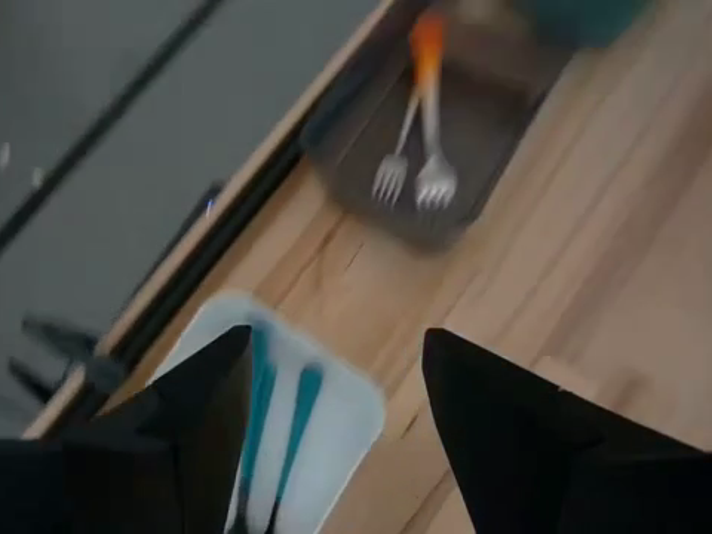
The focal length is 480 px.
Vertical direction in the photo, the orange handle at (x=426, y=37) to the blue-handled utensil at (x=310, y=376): down.
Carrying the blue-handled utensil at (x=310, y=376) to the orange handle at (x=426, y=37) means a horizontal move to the right in the frame.
